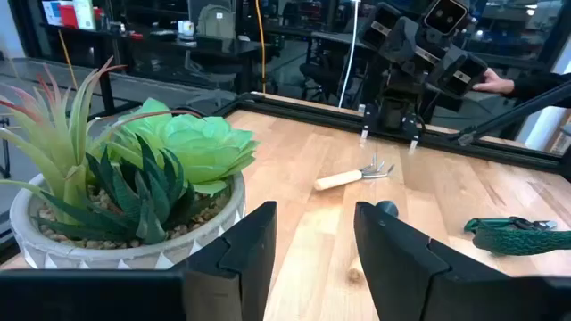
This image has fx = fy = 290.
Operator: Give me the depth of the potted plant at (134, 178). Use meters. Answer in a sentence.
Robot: The depth of the potted plant at (134, 178) is 0.15 meters.
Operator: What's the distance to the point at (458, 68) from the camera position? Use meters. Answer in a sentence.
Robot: Along the camera's viewing axis, the point at (458, 68) is 0.42 meters out.
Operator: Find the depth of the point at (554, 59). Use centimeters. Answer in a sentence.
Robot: The depth of the point at (554, 59) is 292 centimeters.
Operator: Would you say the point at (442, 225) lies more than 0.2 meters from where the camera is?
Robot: Yes.
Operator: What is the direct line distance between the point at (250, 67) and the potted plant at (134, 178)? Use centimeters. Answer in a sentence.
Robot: The Euclidean distance from the point at (250, 67) to the potted plant at (134, 178) measures 232 centimeters.
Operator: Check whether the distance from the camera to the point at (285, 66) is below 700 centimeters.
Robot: Yes.
